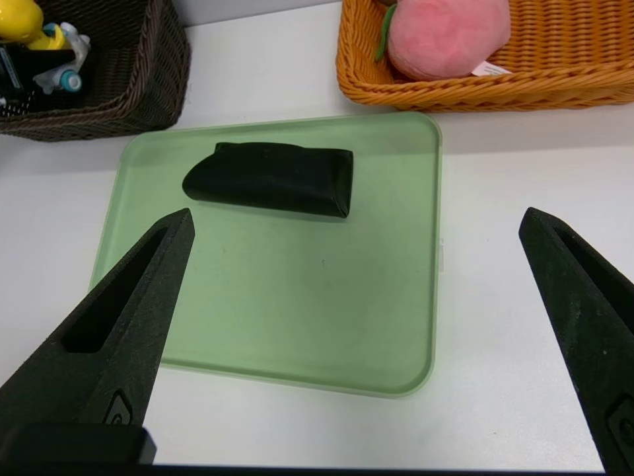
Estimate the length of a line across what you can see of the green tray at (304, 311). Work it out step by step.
Actual span ≈ 27.2 cm
Edges: (260, 378), (271, 123)
Span in pixels = √((271 − 260)² + (378 − 123)²) = 255 px
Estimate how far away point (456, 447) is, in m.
0.340
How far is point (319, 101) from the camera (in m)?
0.475
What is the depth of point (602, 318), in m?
0.083
